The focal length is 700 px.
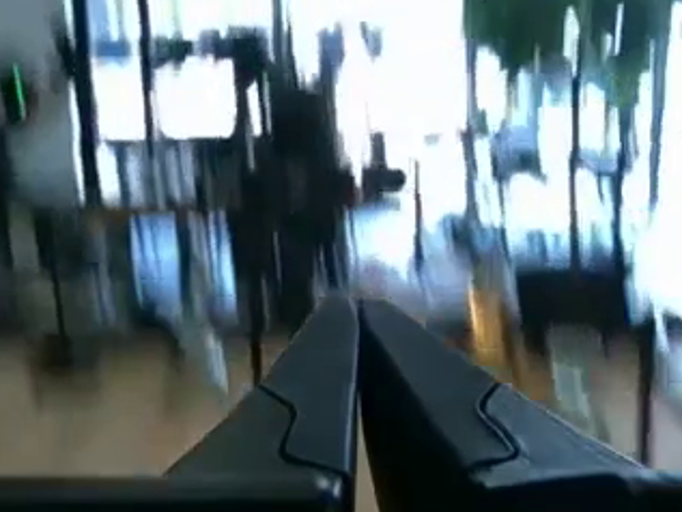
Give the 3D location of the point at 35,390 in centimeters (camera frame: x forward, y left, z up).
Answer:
(67.1, 29.8, -13.0)

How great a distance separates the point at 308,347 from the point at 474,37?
2.990 m

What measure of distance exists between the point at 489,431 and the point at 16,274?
79.1cm

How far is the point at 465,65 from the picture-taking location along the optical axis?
9.336 feet

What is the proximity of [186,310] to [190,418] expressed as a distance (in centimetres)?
20.4

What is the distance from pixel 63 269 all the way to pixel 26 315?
0.220 feet

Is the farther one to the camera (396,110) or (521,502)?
(396,110)

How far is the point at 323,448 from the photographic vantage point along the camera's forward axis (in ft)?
0.205

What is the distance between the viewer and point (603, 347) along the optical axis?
691mm

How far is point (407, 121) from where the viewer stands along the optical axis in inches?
111.47

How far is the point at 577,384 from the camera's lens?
2.184ft

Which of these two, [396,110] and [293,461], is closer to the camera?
[293,461]

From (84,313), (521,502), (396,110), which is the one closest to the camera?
(521,502)

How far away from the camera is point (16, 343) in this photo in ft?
2.514

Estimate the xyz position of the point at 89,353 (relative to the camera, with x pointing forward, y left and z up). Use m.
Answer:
(0.765, 0.279, -0.108)

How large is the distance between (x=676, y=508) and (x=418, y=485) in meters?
0.043

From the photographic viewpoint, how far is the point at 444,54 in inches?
111.13

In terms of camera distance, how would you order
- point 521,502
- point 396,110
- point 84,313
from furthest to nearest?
point 396,110 > point 84,313 > point 521,502

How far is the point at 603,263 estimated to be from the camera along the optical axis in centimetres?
69.2

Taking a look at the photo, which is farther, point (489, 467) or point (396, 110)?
point (396, 110)

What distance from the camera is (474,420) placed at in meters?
0.069

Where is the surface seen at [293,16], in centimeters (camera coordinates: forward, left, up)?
(271.2, 19.1, 95.2)

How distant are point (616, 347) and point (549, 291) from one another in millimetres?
95
